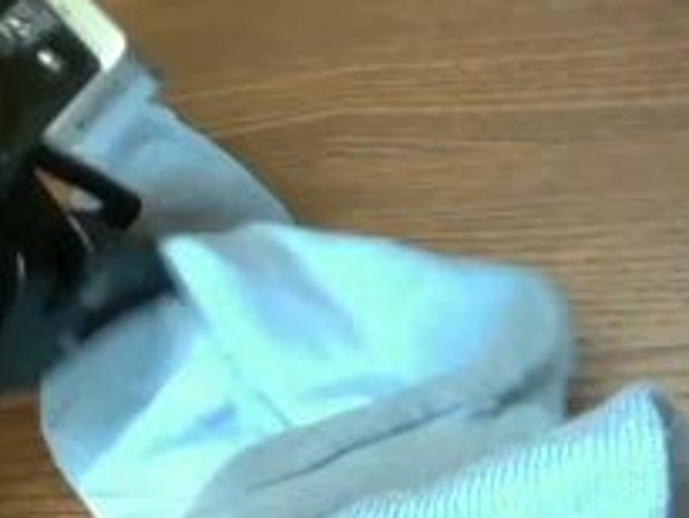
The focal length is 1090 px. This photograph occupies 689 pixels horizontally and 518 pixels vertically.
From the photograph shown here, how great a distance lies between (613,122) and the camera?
0.45 m

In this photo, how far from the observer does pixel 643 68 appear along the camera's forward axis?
0.45 metres

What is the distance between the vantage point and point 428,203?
45.4 cm

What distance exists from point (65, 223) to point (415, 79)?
19.1 cm

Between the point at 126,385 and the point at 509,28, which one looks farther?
the point at 509,28

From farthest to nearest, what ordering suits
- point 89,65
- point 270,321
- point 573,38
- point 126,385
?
point 573,38 > point 126,385 > point 270,321 > point 89,65

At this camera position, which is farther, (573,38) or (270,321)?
(573,38)

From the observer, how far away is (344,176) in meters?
0.47

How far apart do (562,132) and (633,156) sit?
28mm

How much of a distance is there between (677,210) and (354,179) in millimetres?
123

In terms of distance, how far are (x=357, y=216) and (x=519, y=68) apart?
87 mm

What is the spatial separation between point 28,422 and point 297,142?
170mm

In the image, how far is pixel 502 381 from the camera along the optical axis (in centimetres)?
34.8

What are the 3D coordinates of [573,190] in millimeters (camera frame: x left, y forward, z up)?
(-84, 439, 25)

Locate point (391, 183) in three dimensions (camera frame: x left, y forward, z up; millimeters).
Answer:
(-17, 461, 31)

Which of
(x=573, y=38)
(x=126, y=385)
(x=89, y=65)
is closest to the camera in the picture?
(x=89, y=65)

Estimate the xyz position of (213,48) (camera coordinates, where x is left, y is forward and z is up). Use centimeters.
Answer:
(6.2, 51.3, 9.8)

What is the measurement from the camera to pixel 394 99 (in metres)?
0.48

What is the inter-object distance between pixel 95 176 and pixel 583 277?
187mm

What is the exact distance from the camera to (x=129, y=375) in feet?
1.21

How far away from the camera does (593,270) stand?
16.77 inches

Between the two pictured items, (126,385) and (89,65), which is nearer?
(89,65)

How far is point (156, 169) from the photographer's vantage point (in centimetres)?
37.2
